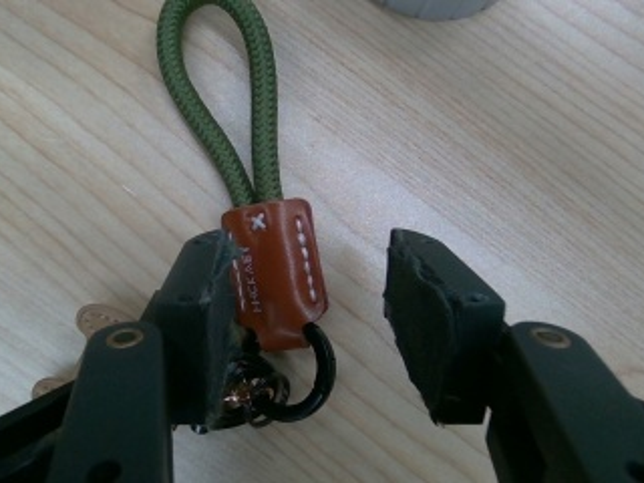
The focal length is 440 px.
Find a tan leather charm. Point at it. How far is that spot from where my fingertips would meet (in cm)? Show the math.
Where the fingertips would meet: pixel (309, 266), depth ~ 11.2 cm
Tan leather charm: pixel (276, 278), depth ~ 10.7 cm
Ahead = object depth - fingertip depth = 10.7 - 11.2 = -0.5 cm
Right of the fingertips ~ -0.8 cm
Down from the fingertips ~ 0.3 cm
Distance = sqrt(ahead**2 + right**2 + down**2) = sqrt((-0.5)**2 + (-0.8)**2 + 0.3**2) = 1.0 cm
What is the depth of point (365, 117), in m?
0.129
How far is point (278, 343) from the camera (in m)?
0.097
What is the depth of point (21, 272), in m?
0.125
